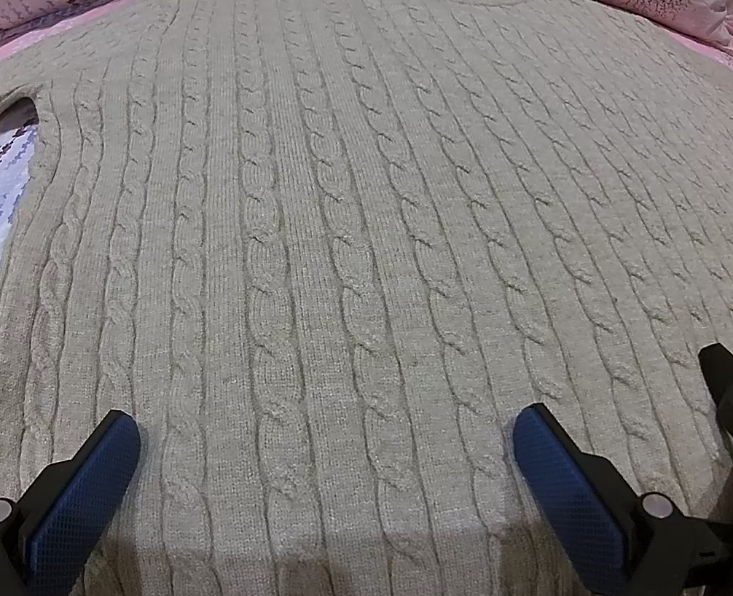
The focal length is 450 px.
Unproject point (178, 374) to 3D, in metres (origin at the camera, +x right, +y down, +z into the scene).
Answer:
(-0.051, 0.021, 0.113)

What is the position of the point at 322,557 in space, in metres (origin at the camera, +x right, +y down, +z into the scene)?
(-0.009, 0.061, 0.092)

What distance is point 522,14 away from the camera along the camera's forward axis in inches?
10.74

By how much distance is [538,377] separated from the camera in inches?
4.75

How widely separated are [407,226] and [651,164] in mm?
140

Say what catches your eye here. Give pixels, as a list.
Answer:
- beige cable-knit sweater [329,221]

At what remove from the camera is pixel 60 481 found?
6.9cm

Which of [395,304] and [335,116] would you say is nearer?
[395,304]

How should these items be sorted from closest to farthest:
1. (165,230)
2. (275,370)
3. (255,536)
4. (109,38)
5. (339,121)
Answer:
1. (255,536)
2. (275,370)
3. (165,230)
4. (339,121)
5. (109,38)

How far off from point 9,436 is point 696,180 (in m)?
0.305

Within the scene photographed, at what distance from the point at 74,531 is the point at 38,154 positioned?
0.173 metres

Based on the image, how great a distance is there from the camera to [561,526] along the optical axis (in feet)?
0.268

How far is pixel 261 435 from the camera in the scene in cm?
10.7

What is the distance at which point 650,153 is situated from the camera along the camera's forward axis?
18.9 cm

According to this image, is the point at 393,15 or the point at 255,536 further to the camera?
the point at 393,15

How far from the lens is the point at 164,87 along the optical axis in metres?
0.184

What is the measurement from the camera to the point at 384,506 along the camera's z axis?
10.0cm

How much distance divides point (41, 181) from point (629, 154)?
0.879ft
